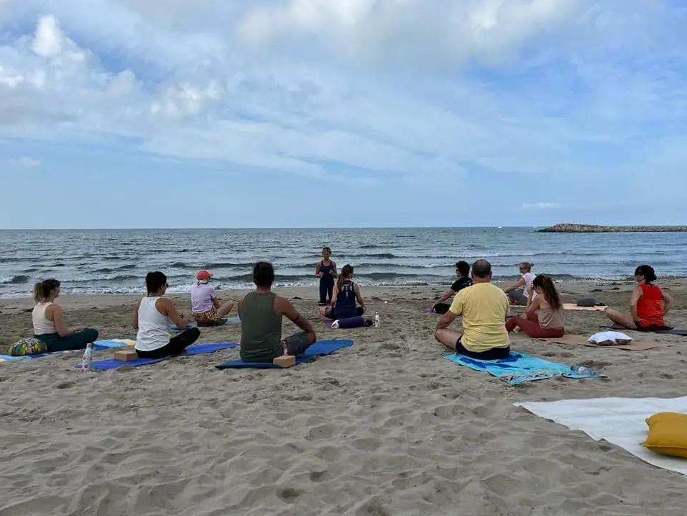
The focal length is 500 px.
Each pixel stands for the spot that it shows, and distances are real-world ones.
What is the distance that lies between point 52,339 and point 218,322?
2984mm

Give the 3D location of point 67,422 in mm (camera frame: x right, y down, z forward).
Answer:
(-2342, 1394, 4260)

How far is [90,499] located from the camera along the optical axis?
2915mm

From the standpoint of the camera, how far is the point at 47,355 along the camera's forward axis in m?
7.16

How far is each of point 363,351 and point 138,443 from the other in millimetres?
3693

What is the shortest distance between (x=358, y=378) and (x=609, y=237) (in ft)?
242

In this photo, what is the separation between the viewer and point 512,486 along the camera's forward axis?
3.08 m

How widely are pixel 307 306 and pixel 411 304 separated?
2.82 metres

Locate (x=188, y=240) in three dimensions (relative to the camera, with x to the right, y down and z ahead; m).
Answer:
(-18.70, -2.15, 60.50)

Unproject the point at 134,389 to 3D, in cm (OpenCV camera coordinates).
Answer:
(-218, 137, 522)

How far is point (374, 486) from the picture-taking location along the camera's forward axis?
3.08 metres

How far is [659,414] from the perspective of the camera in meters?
3.70

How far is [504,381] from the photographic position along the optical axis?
208 inches

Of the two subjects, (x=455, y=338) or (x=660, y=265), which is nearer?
(x=455, y=338)

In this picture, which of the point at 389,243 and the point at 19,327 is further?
the point at 389,243

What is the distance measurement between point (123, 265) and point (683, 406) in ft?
95.2

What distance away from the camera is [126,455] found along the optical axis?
3493mm

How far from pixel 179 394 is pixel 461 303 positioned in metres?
3.44

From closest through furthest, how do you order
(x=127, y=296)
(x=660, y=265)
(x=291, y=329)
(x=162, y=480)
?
(x=162, y=480) → (x=291, y=329) → (x=127, y=296) → (x=660, y=265)

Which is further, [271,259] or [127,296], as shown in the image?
[271,259]

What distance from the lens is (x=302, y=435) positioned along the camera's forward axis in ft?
12.8

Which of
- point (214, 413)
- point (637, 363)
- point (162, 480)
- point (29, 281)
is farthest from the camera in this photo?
point (29, 281)

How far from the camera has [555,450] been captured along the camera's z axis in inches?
141
